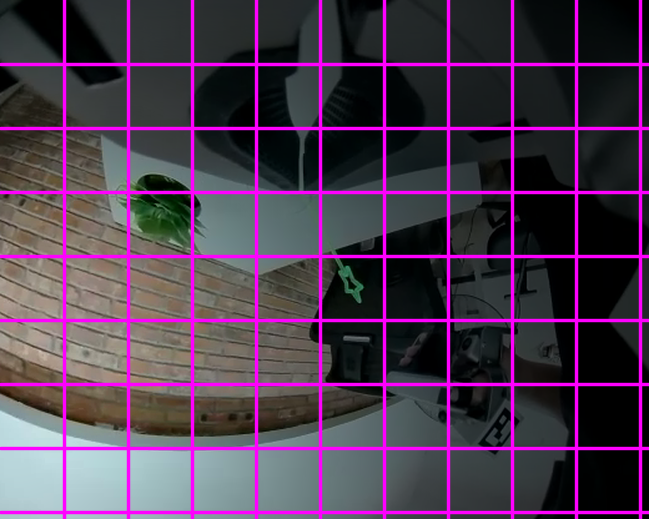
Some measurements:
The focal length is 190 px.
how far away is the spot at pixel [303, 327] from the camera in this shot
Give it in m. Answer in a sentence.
From the viewpoint of this photo, the spot at pixel [303, 327] is 0.939 meters away.
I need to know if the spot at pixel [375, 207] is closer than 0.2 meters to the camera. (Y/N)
N.
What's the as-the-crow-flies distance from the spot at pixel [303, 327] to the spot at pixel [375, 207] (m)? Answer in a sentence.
In the real scene, the spot at pixel [303, 327] and the spot at pixel [375, 207] are separated by 0.746 meters, point to point.
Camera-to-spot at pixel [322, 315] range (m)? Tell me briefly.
The depth of the spot at pixel [322, 315] is 0.774 meters.
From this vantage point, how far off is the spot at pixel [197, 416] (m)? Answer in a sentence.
The spot at pixel [197, 416] lies at roughly 0.465 meters from the camera.
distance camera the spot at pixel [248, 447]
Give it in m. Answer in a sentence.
Relative to the camera, the spot at pixel [248, 447] sits at a depth of 0.454 meters.
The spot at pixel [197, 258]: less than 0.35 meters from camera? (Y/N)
N.
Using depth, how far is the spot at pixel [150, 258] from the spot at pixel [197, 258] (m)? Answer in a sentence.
Taking depth into account, the spot at pixel [150, 258] and the spot at pixel [197, 258] are 0.179 meters apart.
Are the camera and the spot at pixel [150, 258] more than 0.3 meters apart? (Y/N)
Y.
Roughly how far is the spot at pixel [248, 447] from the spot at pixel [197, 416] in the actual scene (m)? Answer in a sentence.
The real-world distance between the spot at pixel [248, 447] and the spot at pixel [197, 416] is approximately 0.226 meters.
